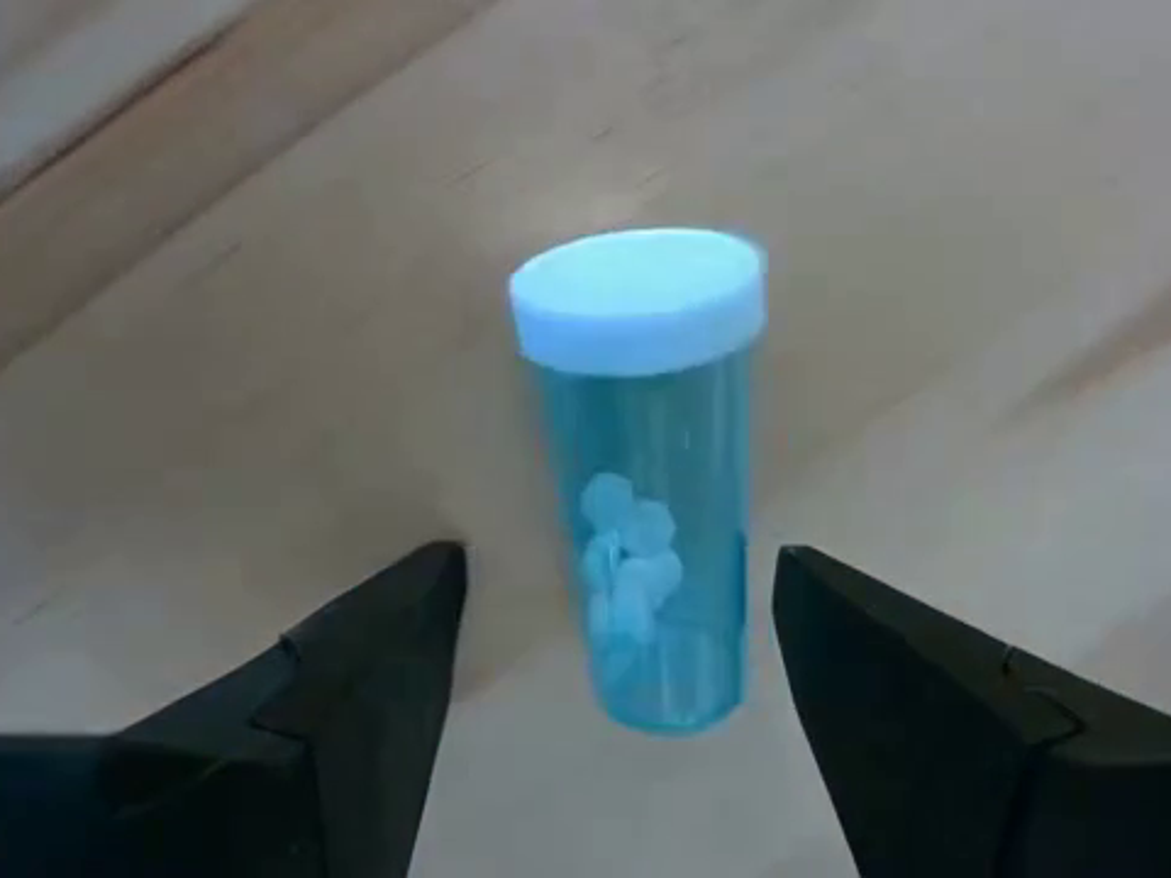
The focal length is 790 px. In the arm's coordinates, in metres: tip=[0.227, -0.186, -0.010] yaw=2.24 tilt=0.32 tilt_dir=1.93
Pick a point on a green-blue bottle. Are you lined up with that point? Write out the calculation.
Green-blue bottle: pixel (642, 510)
Where the gripper would land: (616, 559)
Error right in the picture ≈ 0.003 m
Error up in the picture ≈ 0.008 m
Picture right, in the arm's axes = (cos(yaw), sin(yaw)) = (cos(2.24), sin(2.24)) = (-0.620, 0.784)
Picture up, in the arm's axes = (-sin(yaw), cos(yaw)) = (-0.784, -0.620)
Move = error right · picture right + error up · picture up = 0.003 · (-0.620, 0.784) + 0.008 · (-0.784, -0.620) = (-0.008, -0.003) m
New position = tip + move = (0.227, -0.186) + (-0.008, -0.003) = (0.219, -0.189) m
Distance to move = √((-0.008)² + (-0.003)²) = 0.009 m
Lined up (within 0.02 m)? 0.009 < 0.02, so yes
